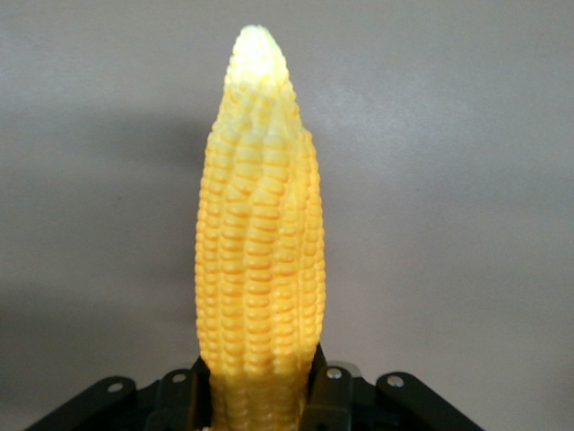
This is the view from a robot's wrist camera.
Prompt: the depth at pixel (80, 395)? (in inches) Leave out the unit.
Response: 4.1

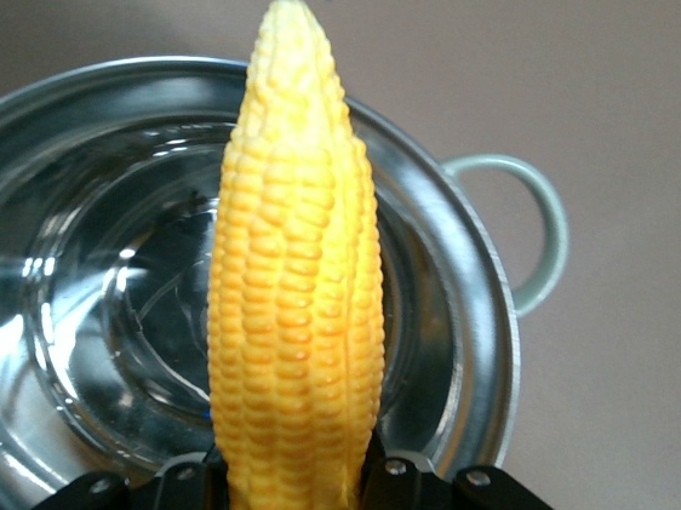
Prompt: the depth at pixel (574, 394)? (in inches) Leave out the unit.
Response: 13.6

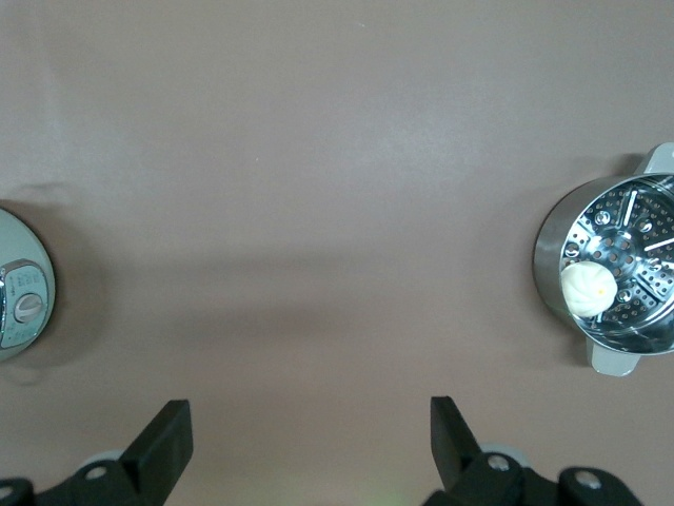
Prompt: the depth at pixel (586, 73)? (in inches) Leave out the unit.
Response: 21.7

